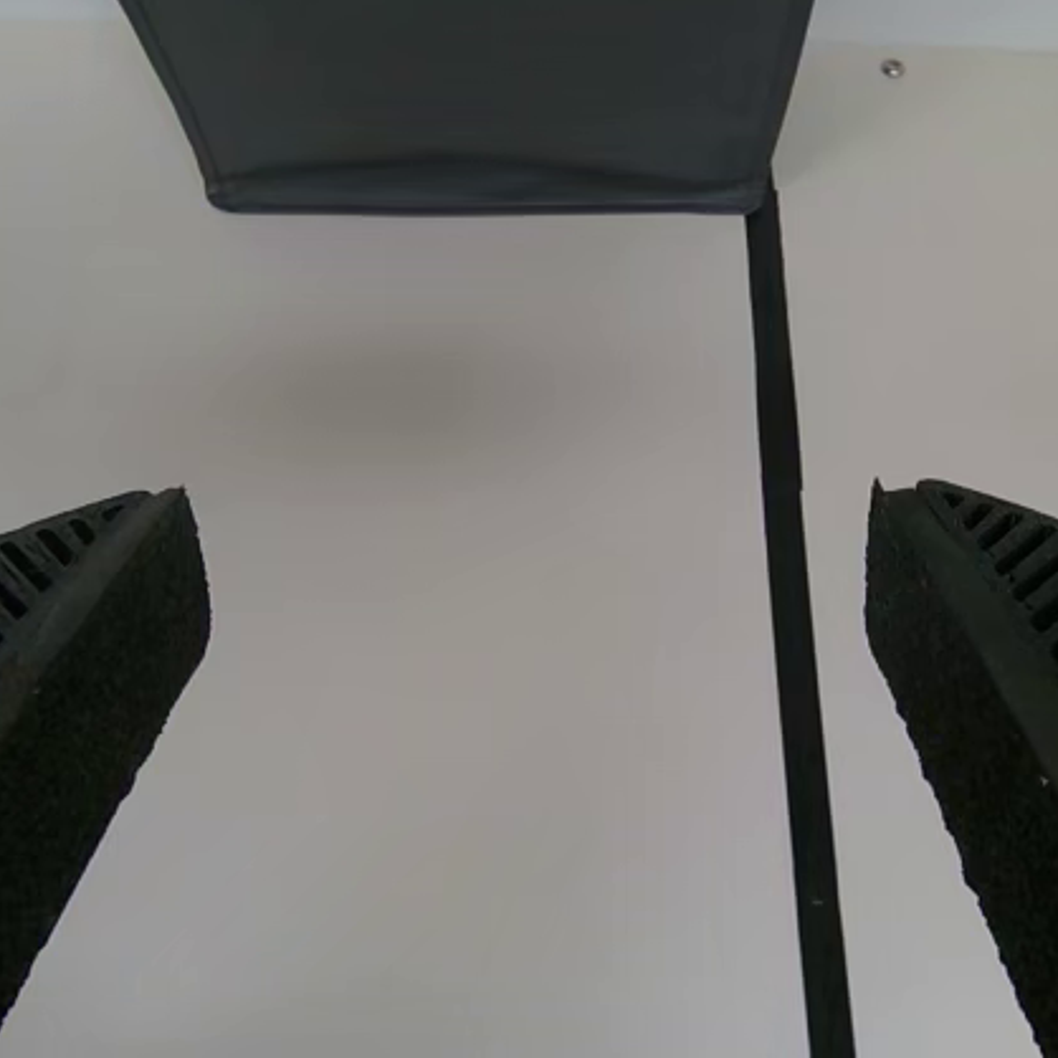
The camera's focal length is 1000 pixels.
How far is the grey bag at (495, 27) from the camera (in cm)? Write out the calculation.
Actual span ≈ 28.8 cm
Endpoints: (135, 27), (803, 27)
Span in pixels = 803 - 135 = 668 px
Depth = focal length · actual span / span in pixels = 1000 · 28.8 / 668 = 43.1 cm
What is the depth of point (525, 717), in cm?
42.2
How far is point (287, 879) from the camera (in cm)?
39.1
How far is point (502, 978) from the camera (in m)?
0.381
